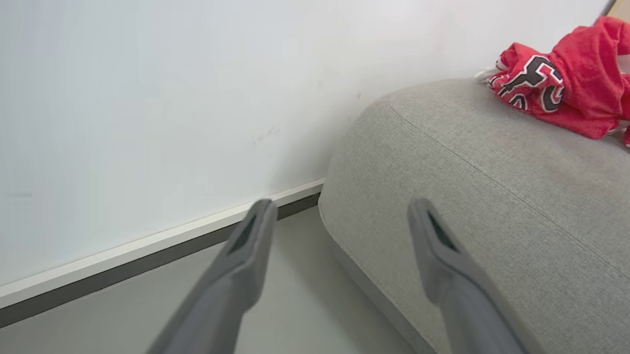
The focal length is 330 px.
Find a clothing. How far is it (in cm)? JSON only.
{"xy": [575, 84], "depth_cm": 36.3}
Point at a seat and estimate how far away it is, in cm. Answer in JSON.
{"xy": [542, 228], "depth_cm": 31.3}
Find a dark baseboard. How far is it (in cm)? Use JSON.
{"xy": [106, 277], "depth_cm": 47.0}
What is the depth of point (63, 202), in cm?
37.1
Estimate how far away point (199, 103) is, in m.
0.409
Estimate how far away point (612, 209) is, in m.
0.313
